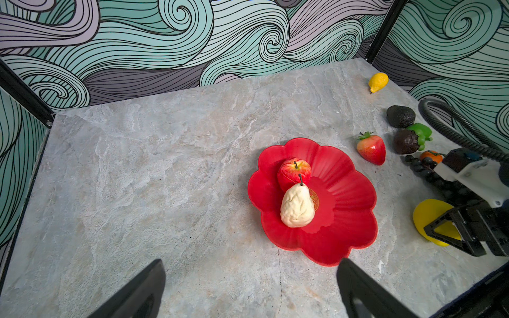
**Question:** Seen from the wrist camera, if a straight sideways move brings the gripper against the red apple, which side of the red apple, left or right, stays untouched?
**Answer:** Right.

**Question:** Is the gripper's right side, from the camera's view, the side facing the red apple?
**Answer:** Yes.

